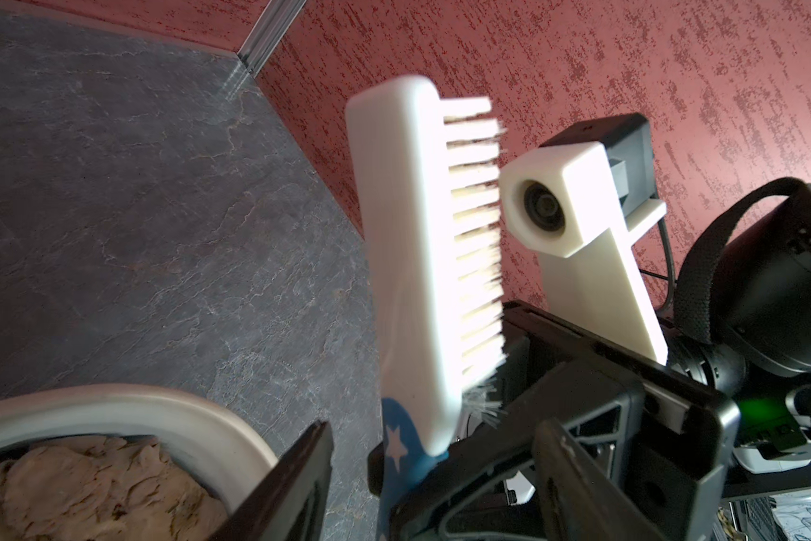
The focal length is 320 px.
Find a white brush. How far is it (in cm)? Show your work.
Pixel: (426, 152)
Endpoints: (420, 76), (447, 447)
Apparent size = √((447 - 420)² + (447 - 76)²) = 372 px
True size ≈ 9.3 cm
Distance from the camera = focal length × true size / apparent size = 320 × 9.3 / 372 = 8.0 cm
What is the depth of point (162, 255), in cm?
35.4
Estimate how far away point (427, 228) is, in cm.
7.7
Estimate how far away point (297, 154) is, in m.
0.621
